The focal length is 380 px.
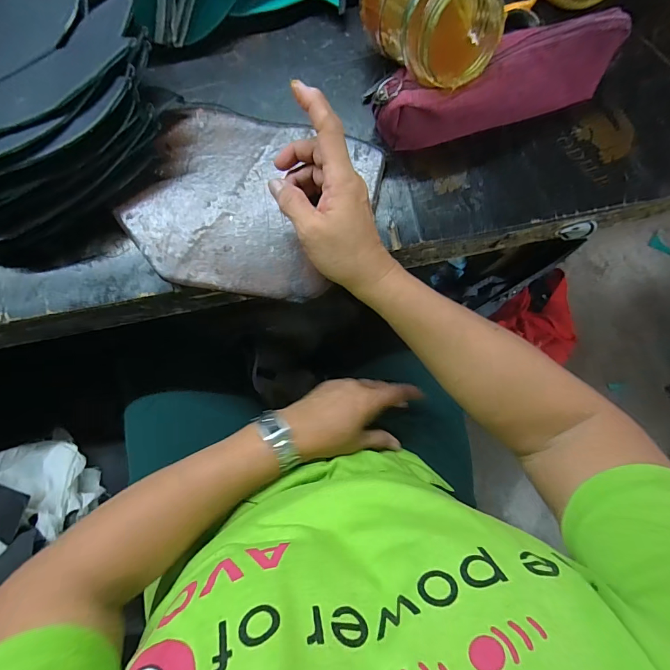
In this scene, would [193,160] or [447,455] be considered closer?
[193,160]

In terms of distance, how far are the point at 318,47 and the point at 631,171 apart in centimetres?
34.3

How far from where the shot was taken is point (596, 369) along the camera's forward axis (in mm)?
1111

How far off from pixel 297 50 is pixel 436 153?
0.18 metres

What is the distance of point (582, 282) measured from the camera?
115.2 cm

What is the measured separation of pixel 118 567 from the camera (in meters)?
0.26

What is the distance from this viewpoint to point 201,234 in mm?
364

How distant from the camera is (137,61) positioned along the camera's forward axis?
321 mm

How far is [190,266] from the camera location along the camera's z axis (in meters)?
0.36

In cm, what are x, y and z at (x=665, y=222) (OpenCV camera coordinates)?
(97.0, -33.0, 115.0)

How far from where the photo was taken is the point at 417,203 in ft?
1.26

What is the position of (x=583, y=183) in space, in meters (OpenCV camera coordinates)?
(0.246, -0.150, 0.386)

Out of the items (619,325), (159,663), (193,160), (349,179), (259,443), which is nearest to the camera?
(159,663)

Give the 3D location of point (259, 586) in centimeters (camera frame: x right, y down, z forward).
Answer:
(-4.0, 13.3, 19.9)

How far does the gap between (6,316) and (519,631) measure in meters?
0.47

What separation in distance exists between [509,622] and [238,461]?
0.22 metres

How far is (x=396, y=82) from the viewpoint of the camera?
1.133ft

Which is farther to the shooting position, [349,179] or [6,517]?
[6,517]

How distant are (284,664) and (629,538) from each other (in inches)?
8.02

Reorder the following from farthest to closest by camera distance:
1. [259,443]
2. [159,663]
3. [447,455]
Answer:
1. [447,455]
2. [259,443]
3. [159,663]

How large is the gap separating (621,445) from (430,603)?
0.20m

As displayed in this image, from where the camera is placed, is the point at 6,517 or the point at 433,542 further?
the point at 6,517

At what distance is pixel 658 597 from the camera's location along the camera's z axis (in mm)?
194
